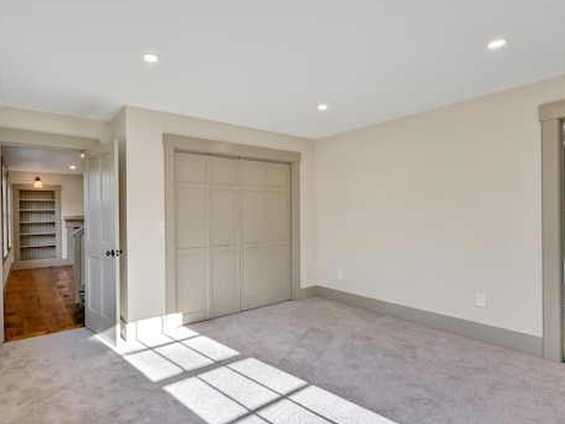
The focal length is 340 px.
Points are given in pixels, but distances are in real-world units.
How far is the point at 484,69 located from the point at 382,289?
259 cm

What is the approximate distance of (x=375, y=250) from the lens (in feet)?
14.7

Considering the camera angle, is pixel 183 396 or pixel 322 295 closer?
pixel 183 396

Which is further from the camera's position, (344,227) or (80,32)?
(344,227)

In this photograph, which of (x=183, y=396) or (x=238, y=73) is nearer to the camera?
(x=183, y=396)

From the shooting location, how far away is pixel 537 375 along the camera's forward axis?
2856mm

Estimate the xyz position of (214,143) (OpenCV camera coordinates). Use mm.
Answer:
(-838, -826, 4033)

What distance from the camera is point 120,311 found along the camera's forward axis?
348 centimetres

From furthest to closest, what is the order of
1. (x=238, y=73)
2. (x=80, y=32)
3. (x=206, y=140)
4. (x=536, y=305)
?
(x=206, y=140) → (x=536, y=305) → (x=238, y=73) → (x=80, y=32)

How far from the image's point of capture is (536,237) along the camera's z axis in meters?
3.26

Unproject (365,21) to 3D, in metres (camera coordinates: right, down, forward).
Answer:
(0.49, -1.15, 2.13)

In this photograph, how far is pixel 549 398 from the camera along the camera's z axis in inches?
98.9

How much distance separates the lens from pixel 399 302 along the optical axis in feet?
13.8

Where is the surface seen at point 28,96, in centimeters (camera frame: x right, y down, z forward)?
(-237, -108, 295)

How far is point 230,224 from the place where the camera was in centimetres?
431

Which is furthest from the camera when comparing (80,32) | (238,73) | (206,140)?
(206,140)

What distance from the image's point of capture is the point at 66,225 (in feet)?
27.1

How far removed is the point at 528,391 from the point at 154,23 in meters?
3.54

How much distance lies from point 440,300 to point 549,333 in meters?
0.92

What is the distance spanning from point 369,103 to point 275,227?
6.69 feet

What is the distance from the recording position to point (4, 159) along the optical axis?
580 centimetres

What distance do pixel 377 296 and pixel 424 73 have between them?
2.67 m

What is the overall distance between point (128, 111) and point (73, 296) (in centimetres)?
346
